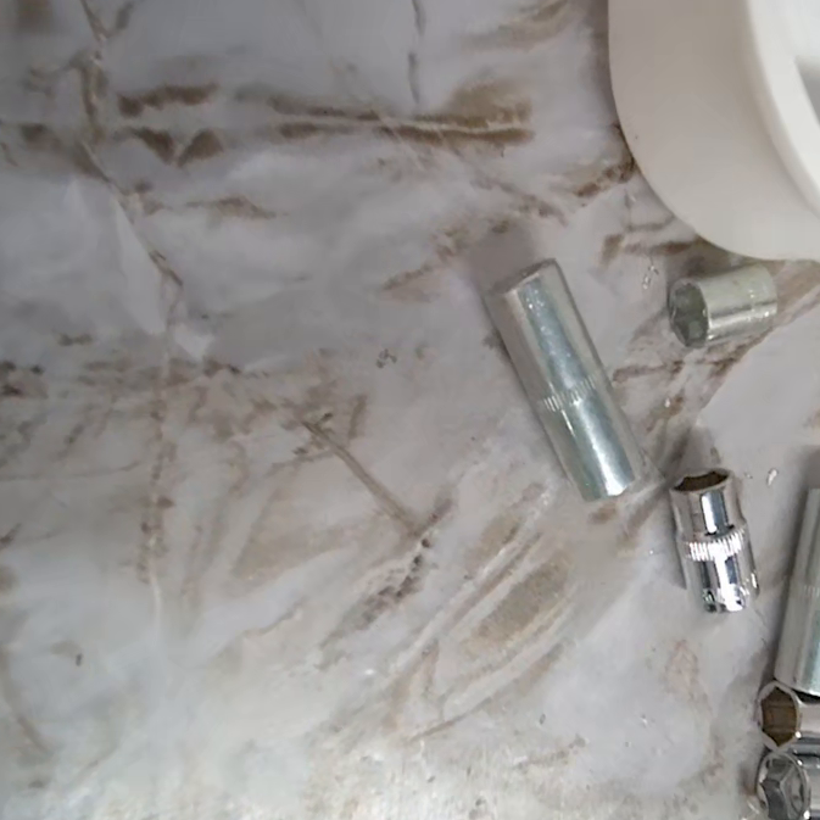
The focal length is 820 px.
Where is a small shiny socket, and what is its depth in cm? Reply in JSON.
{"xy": [565, 381], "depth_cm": 16.6}
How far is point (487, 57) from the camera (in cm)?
16.7
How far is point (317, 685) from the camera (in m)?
0.170
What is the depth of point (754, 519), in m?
0.208
